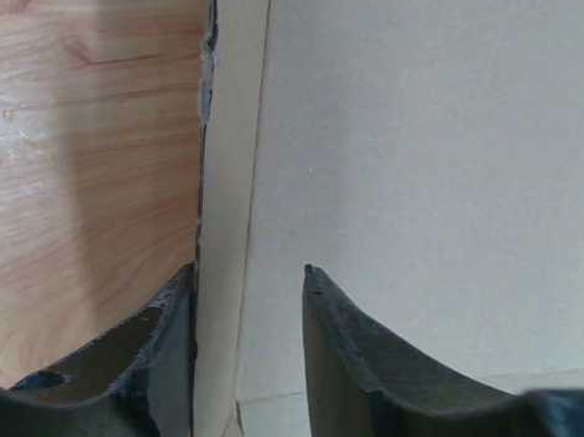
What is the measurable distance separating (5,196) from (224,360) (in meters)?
0.090

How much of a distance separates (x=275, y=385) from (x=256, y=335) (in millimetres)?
23

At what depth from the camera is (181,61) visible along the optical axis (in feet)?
0.507

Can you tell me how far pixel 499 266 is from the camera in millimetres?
215

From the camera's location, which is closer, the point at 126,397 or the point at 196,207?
the point at 126,397

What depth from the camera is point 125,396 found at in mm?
66

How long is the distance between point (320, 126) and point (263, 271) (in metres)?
0.052

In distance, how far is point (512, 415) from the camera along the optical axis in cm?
3.6

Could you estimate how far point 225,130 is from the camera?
165mm

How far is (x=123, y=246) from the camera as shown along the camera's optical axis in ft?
0.540

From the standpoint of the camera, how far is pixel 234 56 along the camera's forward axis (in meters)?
0.159

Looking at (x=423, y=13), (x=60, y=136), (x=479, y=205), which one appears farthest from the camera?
(x=479, y=205)

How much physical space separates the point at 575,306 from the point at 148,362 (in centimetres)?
20.8

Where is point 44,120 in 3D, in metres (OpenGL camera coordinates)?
(-0.070, 0.028, -0.147)

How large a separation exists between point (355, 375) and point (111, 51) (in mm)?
115

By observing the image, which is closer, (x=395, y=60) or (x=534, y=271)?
(x=395, y=60)

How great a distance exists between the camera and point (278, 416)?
0.203 metres

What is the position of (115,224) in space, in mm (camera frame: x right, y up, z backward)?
(-54, -2, -162)

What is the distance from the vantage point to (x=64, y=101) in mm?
147

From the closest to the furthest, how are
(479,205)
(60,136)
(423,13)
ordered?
(60,136), (423,13), (479,205)

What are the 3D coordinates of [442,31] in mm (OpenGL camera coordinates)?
(48, 61, -178)

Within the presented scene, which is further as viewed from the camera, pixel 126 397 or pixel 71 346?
pixel 71 346

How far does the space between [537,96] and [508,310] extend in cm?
8.5
